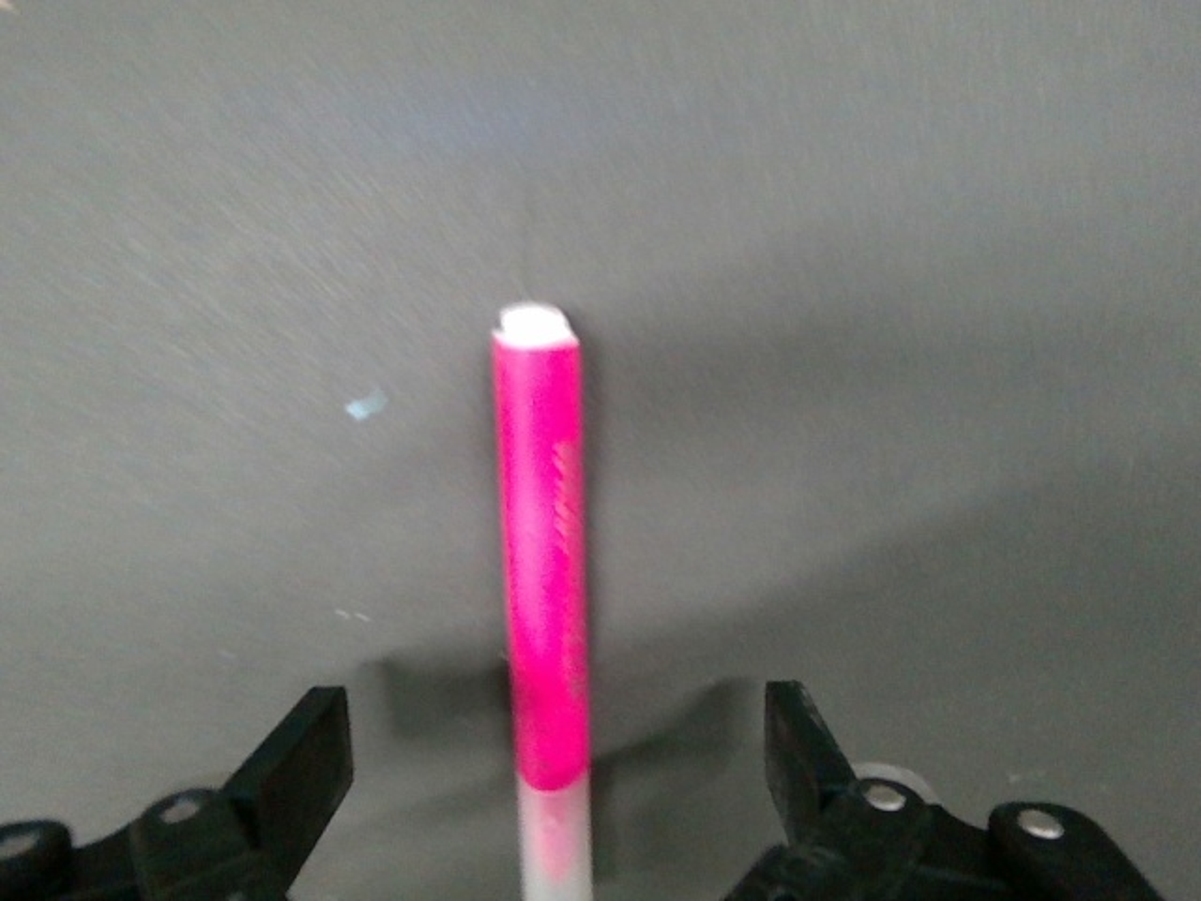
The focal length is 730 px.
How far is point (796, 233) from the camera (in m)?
0.14
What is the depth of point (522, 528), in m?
0.14
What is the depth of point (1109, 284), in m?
0.14
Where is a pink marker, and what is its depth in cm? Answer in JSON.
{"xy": [535, 346], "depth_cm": 13.5}
